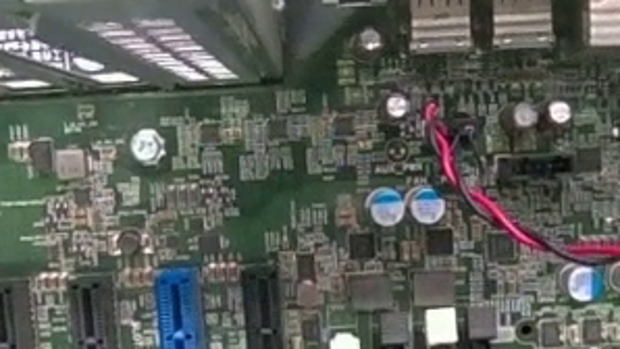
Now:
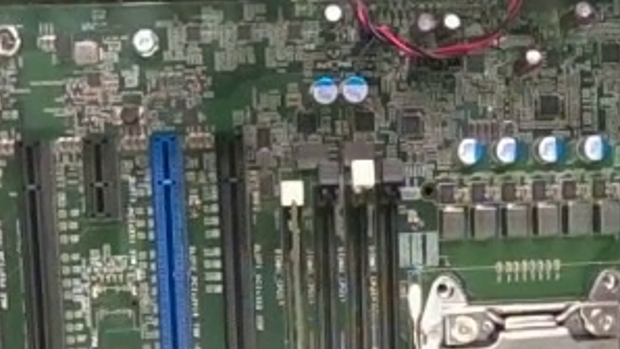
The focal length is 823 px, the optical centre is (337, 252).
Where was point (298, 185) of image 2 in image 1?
[353, 341]
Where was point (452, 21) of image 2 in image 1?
[560, 113]
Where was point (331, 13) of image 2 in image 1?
[394, 106]
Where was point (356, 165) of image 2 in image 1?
[432, 314]
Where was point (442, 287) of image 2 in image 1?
out of view
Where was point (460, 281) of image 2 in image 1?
out of view
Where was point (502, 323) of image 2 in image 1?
out of view
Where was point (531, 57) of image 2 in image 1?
out of view
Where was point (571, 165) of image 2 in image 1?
out of view
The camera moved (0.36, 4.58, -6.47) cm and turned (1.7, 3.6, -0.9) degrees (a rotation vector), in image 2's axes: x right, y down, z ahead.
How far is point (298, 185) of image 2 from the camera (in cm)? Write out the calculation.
In image 1: (353, 341)
Lens distortion: small
Without the rotation = (353, 341) rotated by (-1.7, -3.6, 0.9) degrees = (300, 366)
Parallax in y = 366 - 185 = 181 px
Pixels from centre = 366 - 252 = 114 px
Depth = (focal length * move down - pixels from centre * move ahead) / parallax = (823 * 4.58 - 114 * (-6.47)) / 181 = (3769.34 - (-737.58)) / 181 = 4506.92 / 181 = 24.9 cm
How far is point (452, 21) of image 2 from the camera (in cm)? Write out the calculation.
In image 1: (560, 113)
Lens distortion: small
Without the rotation = (560, 113) rotated by (-1.7, -3.6, 0.9) degrees = (506, 143)
Parallax in y = 143 - 21 = 122 px
Pixels from centre = 143 - 252 = -109 px
Depth = (focal length * move down - pixels from centre * move ahead) / parallax = (823 * 4.58 - (-109) * (-6.47)) / 122 = (3769.34 - 705.23) / 122 = 3064.11 / 122 = 25.1 cm
